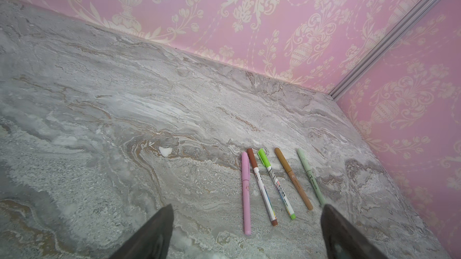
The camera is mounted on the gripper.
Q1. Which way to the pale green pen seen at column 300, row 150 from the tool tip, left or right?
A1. I'm going with right.

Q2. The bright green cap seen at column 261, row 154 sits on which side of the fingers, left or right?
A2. I'd say right.

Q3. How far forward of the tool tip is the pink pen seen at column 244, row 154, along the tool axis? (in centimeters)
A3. 22.5 cm forward.

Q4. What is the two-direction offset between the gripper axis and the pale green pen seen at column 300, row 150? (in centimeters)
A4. Aligning the claw with the pale green pen seen at column 300, row 150 in the gripper frame takes 13.8 cm to the right and 19.6 cm down.

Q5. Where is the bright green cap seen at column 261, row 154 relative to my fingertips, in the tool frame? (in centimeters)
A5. The hand-frame displacement from the fingertips to the bright green cap seen at column 261, row 154 is 3.3 cm to the right, 15.9 cm down and 24.4 cm forward.

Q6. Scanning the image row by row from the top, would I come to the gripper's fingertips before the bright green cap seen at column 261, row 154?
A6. No.

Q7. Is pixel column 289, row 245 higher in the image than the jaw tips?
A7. No.

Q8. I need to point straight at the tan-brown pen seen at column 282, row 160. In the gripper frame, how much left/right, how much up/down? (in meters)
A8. The sideways and vertical offset from the gripper's axis to the tan-brown pen seen at column 282, row 160 is 0.082 m to the right and 0.181 m down.

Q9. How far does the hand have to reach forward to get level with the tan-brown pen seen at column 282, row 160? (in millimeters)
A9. About 253 mm.

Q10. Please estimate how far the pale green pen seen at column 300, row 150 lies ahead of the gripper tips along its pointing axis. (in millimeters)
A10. About 305 mm.

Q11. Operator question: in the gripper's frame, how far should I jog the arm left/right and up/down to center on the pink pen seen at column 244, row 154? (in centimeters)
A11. To line the gripper up with the pink pen seen at column 244, row 154 in its own frame, it should move 0.5 cm to the left and 14.3 cm down.

